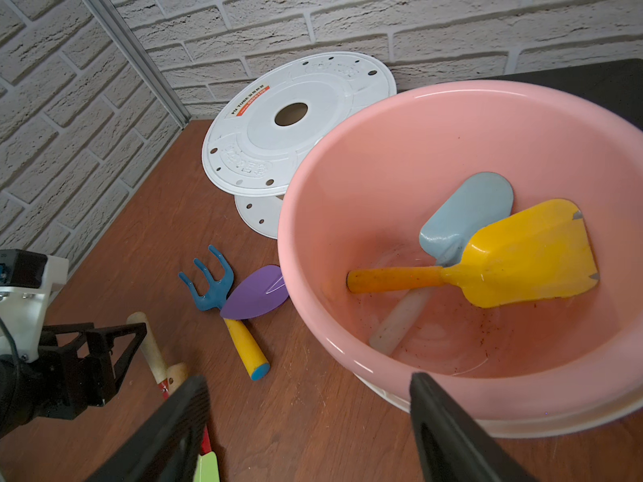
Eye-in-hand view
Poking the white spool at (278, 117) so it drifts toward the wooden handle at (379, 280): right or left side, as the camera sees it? left
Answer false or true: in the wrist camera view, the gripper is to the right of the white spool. true
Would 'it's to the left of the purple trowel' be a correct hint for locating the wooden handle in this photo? no
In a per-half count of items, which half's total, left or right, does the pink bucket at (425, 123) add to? right
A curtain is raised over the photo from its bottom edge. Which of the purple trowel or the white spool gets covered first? the purple trowel
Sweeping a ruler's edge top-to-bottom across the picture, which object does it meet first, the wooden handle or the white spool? the white spool
